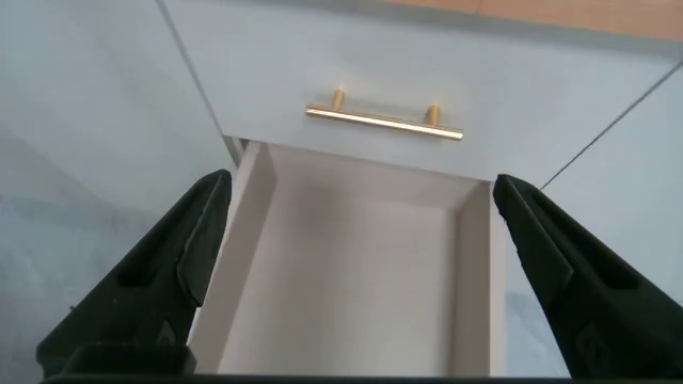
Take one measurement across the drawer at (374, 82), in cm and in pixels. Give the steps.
Physical size ≈ 36.2 cm
Edges: (190, 57), (616, 116)
Size in the image = √((616 - 190)² + (116 - 57)²) = 430 px
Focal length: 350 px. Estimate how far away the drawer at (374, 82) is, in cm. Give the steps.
Distance = focal length × physical size / size in the image = 350 × 36.2 / 430 = 29.5 cm
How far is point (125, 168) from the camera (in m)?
0.532
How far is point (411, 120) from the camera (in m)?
0.328
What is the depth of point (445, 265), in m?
0.562
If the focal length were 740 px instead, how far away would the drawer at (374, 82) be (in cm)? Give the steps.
Distance = focal length × physical size / size in the image = 740 × 36.2 / 430 = 62.3 cm
